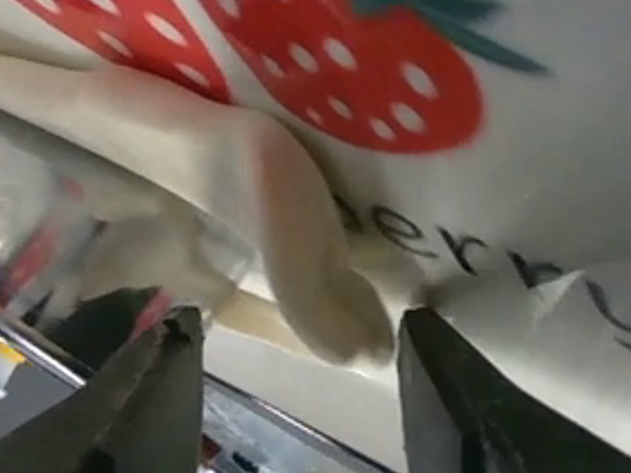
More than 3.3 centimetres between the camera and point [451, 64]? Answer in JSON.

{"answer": true}

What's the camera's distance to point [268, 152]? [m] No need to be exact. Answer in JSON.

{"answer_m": 0.12}

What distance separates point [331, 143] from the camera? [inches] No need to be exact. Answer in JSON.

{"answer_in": 4}

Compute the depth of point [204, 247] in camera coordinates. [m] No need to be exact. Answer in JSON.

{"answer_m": 0.16}

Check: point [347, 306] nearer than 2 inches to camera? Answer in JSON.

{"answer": false}

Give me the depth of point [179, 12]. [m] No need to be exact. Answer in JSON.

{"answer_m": 0.11}

